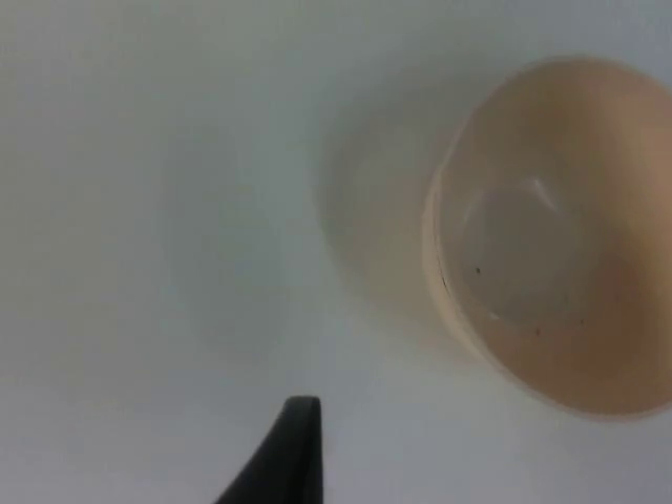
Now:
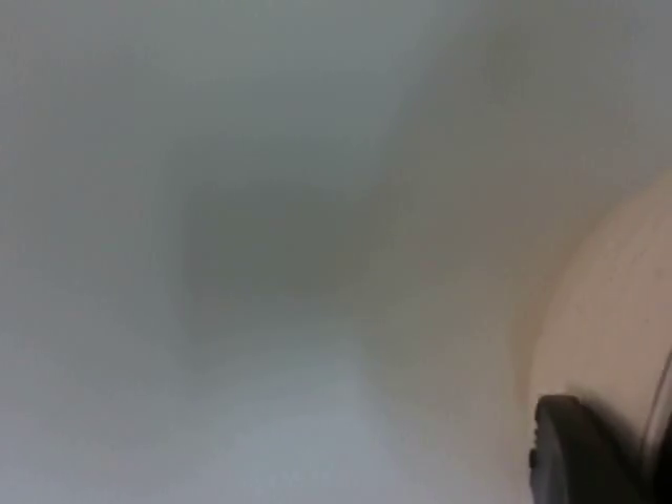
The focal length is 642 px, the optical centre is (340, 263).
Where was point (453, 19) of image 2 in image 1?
[335, 116]
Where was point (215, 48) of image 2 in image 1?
[227, 152]
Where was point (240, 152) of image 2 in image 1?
[246, 194]
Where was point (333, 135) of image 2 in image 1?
[288, 179]
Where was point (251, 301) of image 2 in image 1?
[264, 261]
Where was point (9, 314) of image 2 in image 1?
[159, 278]
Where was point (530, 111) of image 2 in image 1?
[389, 149]
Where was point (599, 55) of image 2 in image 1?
[419, 115]
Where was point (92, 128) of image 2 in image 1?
[181, 195]
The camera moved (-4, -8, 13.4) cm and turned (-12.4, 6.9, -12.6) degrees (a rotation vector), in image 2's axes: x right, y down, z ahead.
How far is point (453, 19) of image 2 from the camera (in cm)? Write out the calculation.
In image 1: (335, 116)
Lens distortion: small
Without the rotation = (335, 116) rotated by (12.4, -6.9, 12.6) degrees = (305, -47)
Shift in x = 305 − 453 = -148 px
Pixels from centre = 305 − 340 = -35 px
Depth = (focal length × move right − pixels from centre × move ahead) ÷ shift = (642 × (-4) − (-35) × 13.4) ÷ (-148) = (-2568 − (-469)) ÷ (-148) = -2099 ÷ (-148) = 14.2 cm
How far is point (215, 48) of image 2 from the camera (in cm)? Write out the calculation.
In image 1: (227, 152)
Lens distortion: small
Without the rotation = (227, 152) rotated by (12.4, -6.9, 12.6) degrees = (181, -38)
Shift in y = -38 − 48 = -86 px
Pixels from centre = -38 − 263 = -301 px
Depth = (focal length × move down − pixels from centre × move ahead) ÷ shift = (642 × (-8) − (-301) × 13.4) ÷ (-86) = (-5136 − (-4033.4)) ÷ (-86) = -1102.6 ÷ (-86) = 12.8 cm
